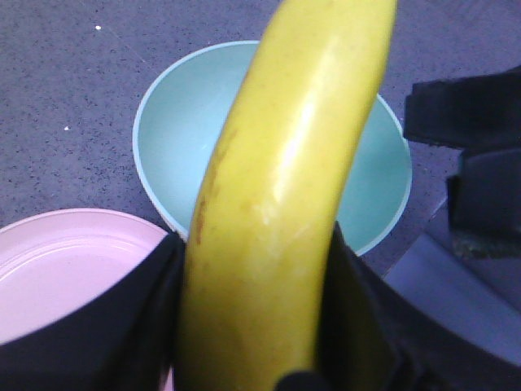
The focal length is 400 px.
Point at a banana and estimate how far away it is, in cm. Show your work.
Location: (270, 193)
Edges: (205, 175), (337, 206)
Size in the image = √((337 - 205)² + (206 - 175)²) = 136 px
Physical size ≈ 3.6 cm
Depth = focal length · physical size / size in the image = 400 · 3.6 / 136 = 10.6 cm
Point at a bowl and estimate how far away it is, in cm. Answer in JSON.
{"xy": [183, 109], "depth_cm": 33.0}
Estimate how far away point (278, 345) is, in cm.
9.4
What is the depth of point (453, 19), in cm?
56.7
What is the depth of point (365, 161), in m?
0.32
